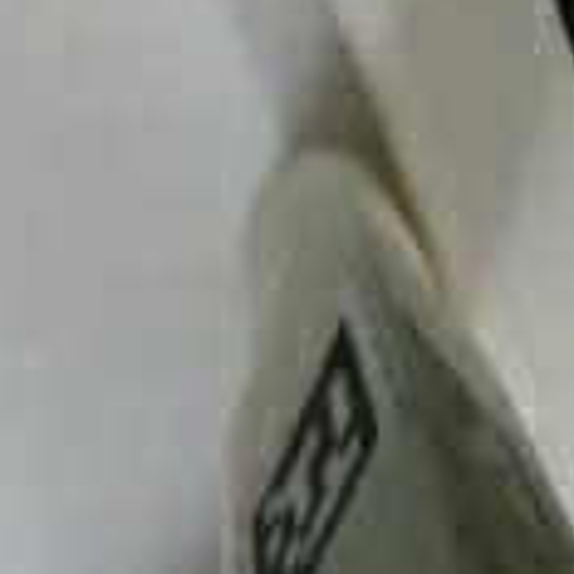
Input: Along the viewing direction, how far away is the leg at (350, 527)? Roughly is fine.
Output: 8 centimetres or so.
Input: What depth would a depth sensor at the camera report for pixel (331, 537)? Roughly is fine.
Output: 8 centimetres or so.
Input: Could you estimate how far pixel (85, 419) is from the camera? Roughly is fine.
Output: About 15 centimetres from the camera.
Input: Say the depth of pixel (223, 85). Roughly is fine.
Output: Around 15 centimetres.
Input: Quick check: how far is pixel (390, 429) from pixel (399, 179)? Roughly is fine.
Output: It's about 6 centimetres.
